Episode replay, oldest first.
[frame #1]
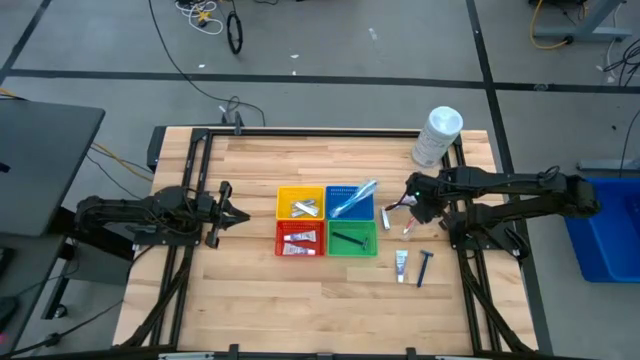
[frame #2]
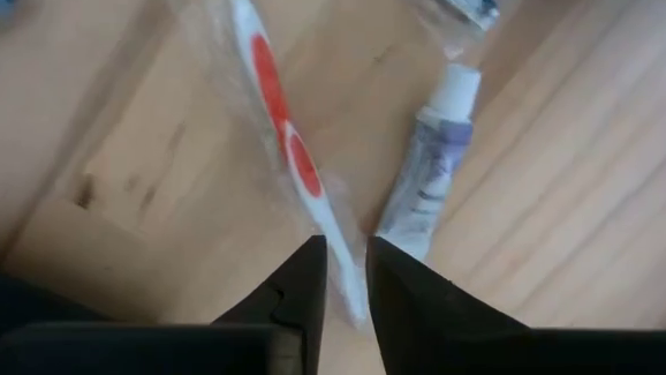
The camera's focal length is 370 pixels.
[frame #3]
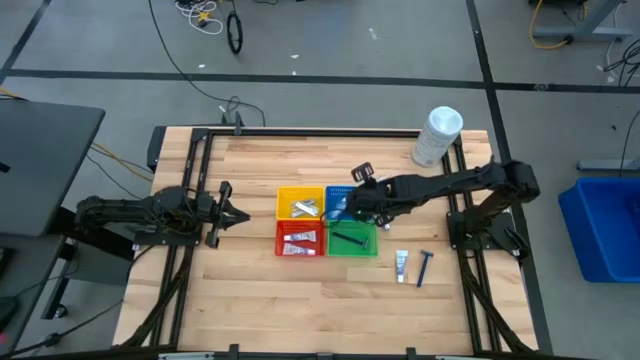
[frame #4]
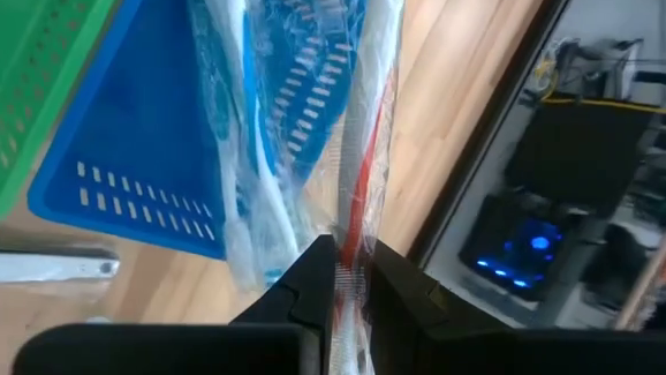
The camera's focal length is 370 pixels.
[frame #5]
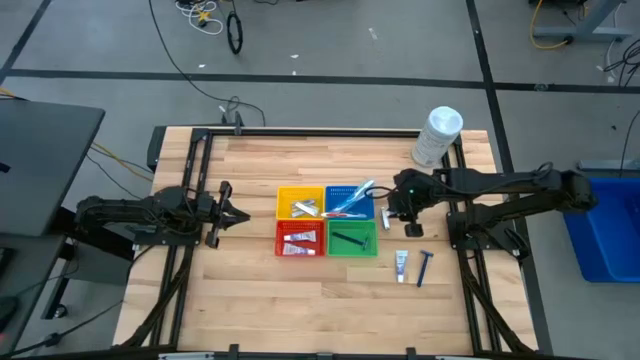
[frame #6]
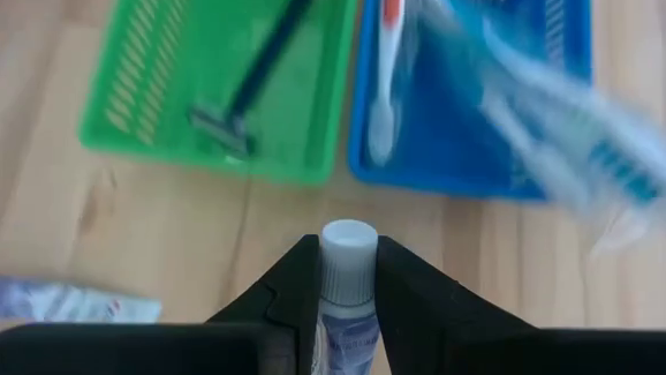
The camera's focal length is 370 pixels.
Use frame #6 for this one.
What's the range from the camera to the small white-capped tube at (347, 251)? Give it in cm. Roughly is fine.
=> Close to 9 cm.
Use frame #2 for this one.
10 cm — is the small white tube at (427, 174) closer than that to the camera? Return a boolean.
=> False
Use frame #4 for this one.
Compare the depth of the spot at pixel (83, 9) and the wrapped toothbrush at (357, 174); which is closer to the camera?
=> The wrapped toothbrush at (357, 174) is in front.
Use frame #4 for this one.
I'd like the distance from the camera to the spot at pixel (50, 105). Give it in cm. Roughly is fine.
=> Maybe 12 cm.
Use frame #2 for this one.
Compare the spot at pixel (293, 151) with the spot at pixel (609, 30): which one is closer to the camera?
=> It looks like the spot at pixel (293, 151) is nearer.
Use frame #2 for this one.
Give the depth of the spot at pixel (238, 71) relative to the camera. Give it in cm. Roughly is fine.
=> Roughly 15 cm from the viewpoint.
